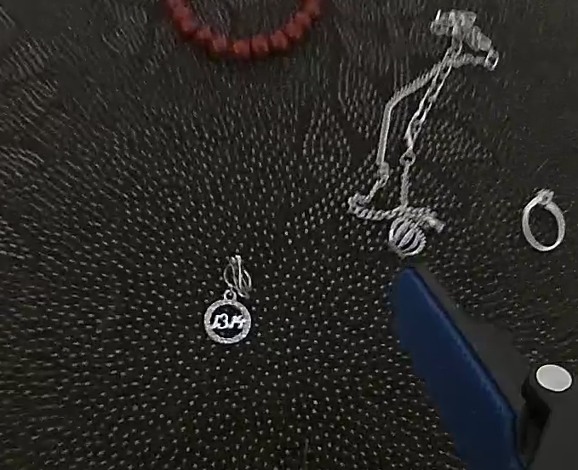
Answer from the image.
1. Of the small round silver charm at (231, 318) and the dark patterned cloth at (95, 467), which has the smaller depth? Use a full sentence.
Looking at the small round silver charm at (231, 318) and the dark patterned cloth at (95, 467), what sits nearer the lens is the dark patterned cloth.
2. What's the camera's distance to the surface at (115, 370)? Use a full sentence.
Measured from the camera, the surface at (115, 370) is 5.5 inches away.
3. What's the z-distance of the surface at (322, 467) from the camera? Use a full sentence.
The surface at (322, 467) appears at a camera distance of 5.5 inches.
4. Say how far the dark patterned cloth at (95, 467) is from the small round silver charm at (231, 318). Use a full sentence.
The distance from the dark patterned cloth at (95, 467) to the small round silver charm at (231, 318) is 2.3 inches.
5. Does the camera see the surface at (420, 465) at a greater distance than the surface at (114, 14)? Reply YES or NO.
NO
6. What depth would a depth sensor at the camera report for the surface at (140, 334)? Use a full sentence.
In camera coordinates, the surface at (140, 334) has a depth of 5.7 inches.
